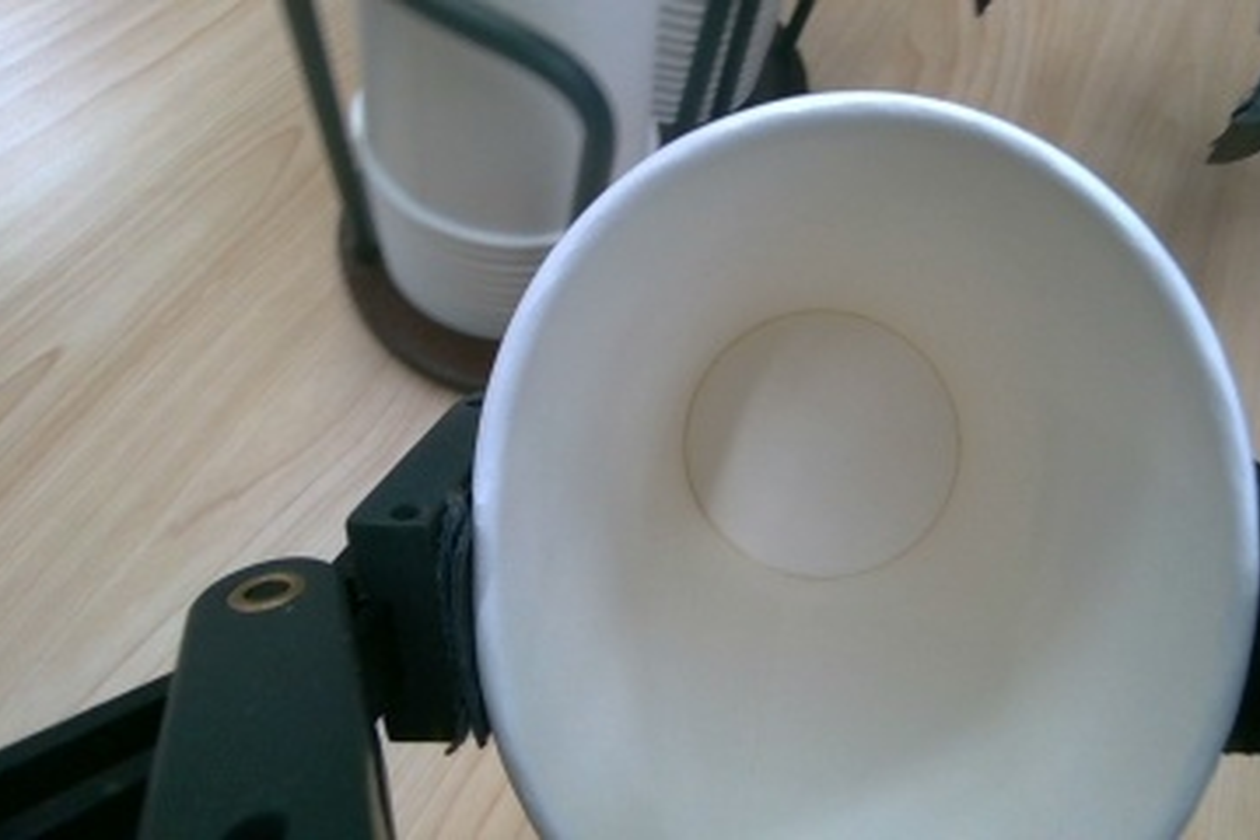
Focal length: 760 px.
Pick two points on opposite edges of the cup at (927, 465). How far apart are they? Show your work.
Real size ≈ 7.2 cm
Endpoints: (477, 468), (1250, 463)
Size in pixels = √((1250 − 477)² + (468 − 463)²) = 773 px
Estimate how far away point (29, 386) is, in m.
0.201
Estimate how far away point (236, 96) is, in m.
0.250
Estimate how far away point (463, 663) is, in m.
0.072
